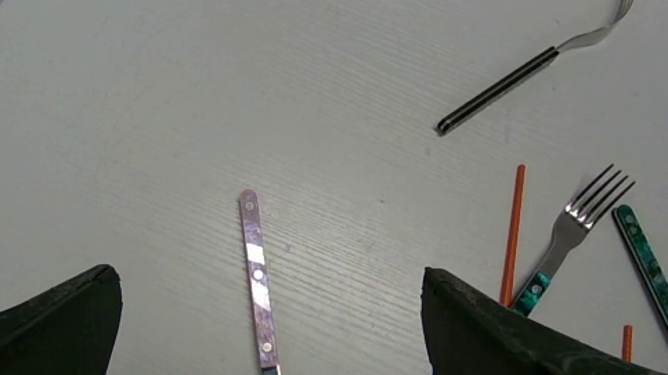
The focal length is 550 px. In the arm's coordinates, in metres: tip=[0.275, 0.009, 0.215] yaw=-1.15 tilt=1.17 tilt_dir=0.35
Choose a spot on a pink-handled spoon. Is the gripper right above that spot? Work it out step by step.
Pink-handled spoon: at (266, 364)
Where the gripper would land: (232, 330)
Gap right in the picture ≈ 0.022 m
Gap up in the picture ≈ -0.021 m
Picture right, in the arm's axes = (cos(yaw), sin(yaw)) = (cos(-1.15), sin(-1.15)) = (0.408, -0.913)
Picture up, in the arm's axes = (-sin(yaw), cos(yaw)) = (0.913, 0.408)
Move = gap right × picture right + gap up × picture up = 0.022 × (0.408, -0.913) + (-0.021) × (0.913, 0.408) = (-0.010, -0.029) m
Target = tip + move = (0.275, 0.009) + (-0.010, -0.029) = (0.265, -0.020) m
Length of the move = √((-0.010)² + (-0.029)²) = 0.031 m
Lined up (within 0.02 m)? 0.031 ≥ 0.02, so no
